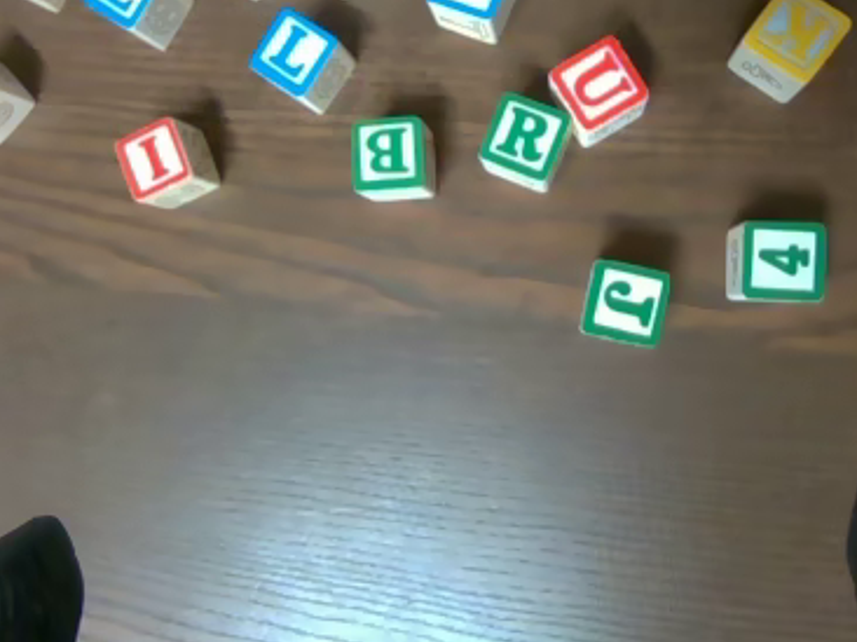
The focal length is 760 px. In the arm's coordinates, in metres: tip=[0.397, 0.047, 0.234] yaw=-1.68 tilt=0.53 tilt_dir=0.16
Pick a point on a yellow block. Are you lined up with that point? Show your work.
Yellow block: at (801, 26)
Where the gripper would land: (526, 405)
Gap right in the picture ≈ 0.108 m
Gap up in the picture ≈ 0.149 m
Picture right, in the arm's axes = (cos(yaw), sin(yaw)) = (cos(-1.68), sin(-1.68)) = (-0.109, -0.994)
Picture up, in the arm's axes = (-sin(yaw), cos(yaw)) = (0.994, -0.109)
Move = gap right × picture right + gap up × picture up = 0.108 × (-0.109, -0.994) + 0.149 × (0.994, -0.109) = (0.136, -0.124) m
Goal = tip + move = (0.397, 0.047) + (0.136, -0.124) = (0.533, -0.077) m
Distance to move = √(0.136² + (-0.124)²) = 0.184 m
Lined up (within 0.02 m)? 0.184 ≥ 0.02, so no
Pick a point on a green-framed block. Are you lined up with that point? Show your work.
Green-framed block: at (628, 291)
Where the gripper would land: (526, 405)
Gap right in the picture ≈ 0.041 m
Gap up in the picture ≈ 0.048 m
Picture right, in the arm's axes = (cos(yaw), sin(yaw)) = (cos(-1.68), sin(-1.68)) = (-0.109, -0.994)
Picture up, in the arm's axes = (-sin(yaw), cos(yaw)) = (0.994, -0.109)
Move = gap right × picture right + gap up × picture up = 0.041 × (-0.109, -0.994) + 0.048 × (0.994, -0.109) = (0.043, -0.046) m
Goal = tip + move = (0.397, 0.047) + (0.043, -0.046) = (0.440, 0.001) m
Distance to move = √(0.043² + (-0.046)²) = 0.063 m
Lined up (within 0.02 m)? 0.063 ≥ 0.02, so no
